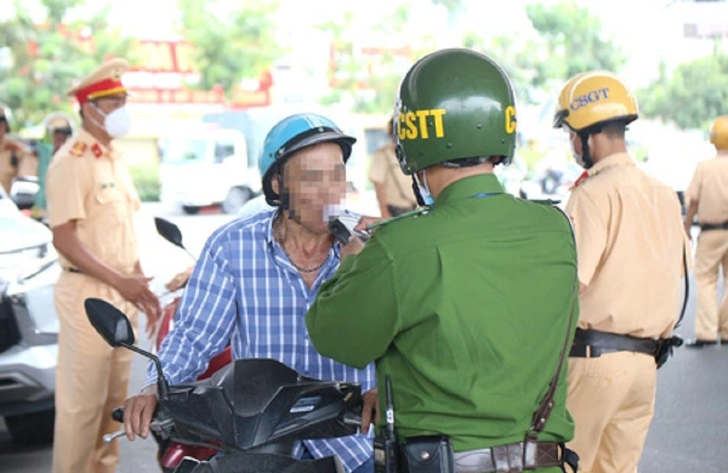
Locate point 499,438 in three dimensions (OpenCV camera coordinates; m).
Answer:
(0.30, 0.44, 2.50)

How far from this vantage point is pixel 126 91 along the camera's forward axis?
6.00 m

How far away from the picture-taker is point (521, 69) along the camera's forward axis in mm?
45969

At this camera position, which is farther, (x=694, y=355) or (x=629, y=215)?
(x=694, y=355)

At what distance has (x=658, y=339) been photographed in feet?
14.6

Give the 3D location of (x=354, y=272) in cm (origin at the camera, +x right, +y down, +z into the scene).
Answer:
(-2, 8, 246)

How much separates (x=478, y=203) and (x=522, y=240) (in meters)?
0.12

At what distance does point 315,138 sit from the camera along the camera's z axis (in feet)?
11.1

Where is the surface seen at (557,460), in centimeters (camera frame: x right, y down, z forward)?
(44, 51, 262)

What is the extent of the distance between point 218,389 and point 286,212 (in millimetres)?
892

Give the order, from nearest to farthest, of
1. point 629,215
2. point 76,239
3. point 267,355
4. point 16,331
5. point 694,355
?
1. point 267,355
2. point 629,215
3. point 76,239
4. point 16,331
5. point 694,355

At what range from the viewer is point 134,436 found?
116 inches

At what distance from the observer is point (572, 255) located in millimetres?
2592

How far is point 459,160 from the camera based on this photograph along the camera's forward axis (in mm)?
2562

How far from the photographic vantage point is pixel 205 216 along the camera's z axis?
29.6 metres

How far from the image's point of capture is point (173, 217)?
29.8 meters

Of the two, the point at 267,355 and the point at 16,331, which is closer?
the point at 267,355

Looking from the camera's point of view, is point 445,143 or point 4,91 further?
point 4,91

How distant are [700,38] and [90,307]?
52849mm

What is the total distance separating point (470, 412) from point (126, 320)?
0.93 m

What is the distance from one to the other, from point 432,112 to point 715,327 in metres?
8.90

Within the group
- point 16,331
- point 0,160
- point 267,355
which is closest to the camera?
point 267,355

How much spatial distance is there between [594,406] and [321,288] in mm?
2077
